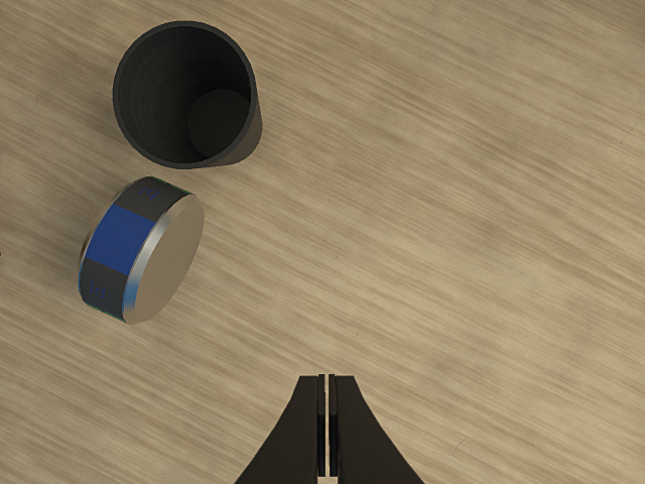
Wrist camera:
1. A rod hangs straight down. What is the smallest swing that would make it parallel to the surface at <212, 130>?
around 90 degrees
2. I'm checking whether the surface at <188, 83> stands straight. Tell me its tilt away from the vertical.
around 9 degrees
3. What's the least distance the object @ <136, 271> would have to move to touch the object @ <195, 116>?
around 14mm
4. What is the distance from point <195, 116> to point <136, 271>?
around 125mm
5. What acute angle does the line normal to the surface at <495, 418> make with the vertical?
around 0 degrees
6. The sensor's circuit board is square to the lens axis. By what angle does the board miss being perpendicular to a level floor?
around 86 degrees
